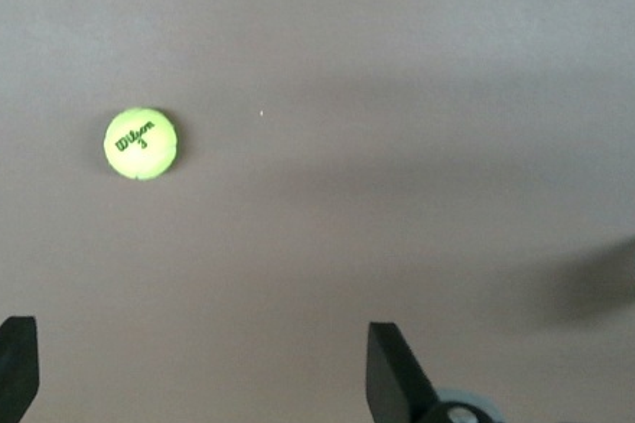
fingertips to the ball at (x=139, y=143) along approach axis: 0.354 m
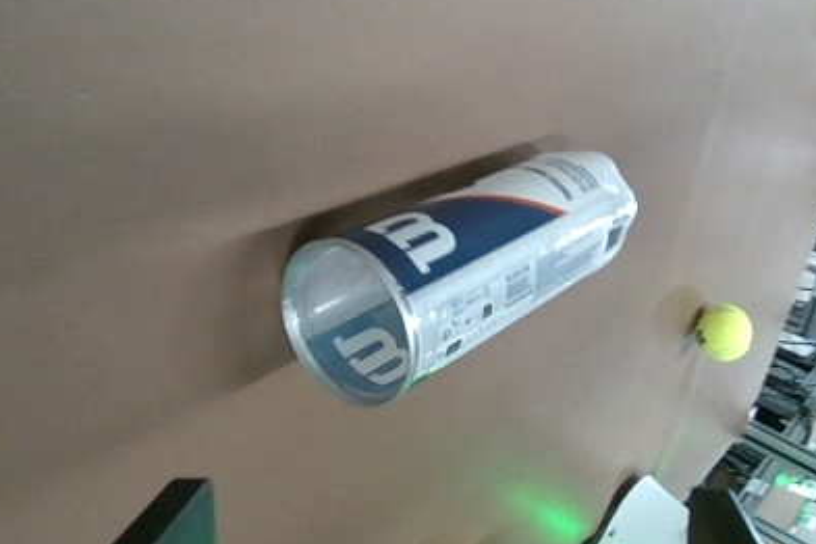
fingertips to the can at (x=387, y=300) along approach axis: 0.169 m
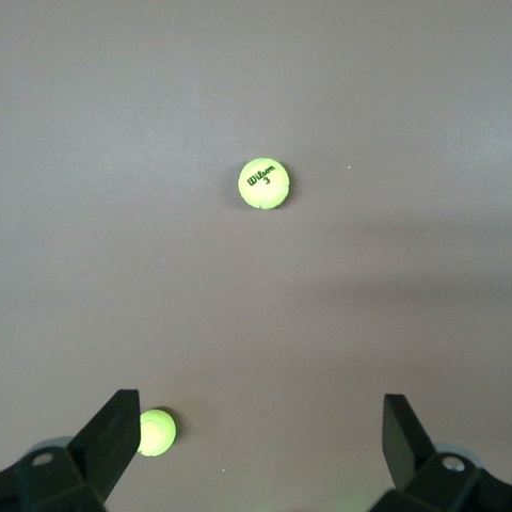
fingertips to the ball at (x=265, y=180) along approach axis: 0.386 m
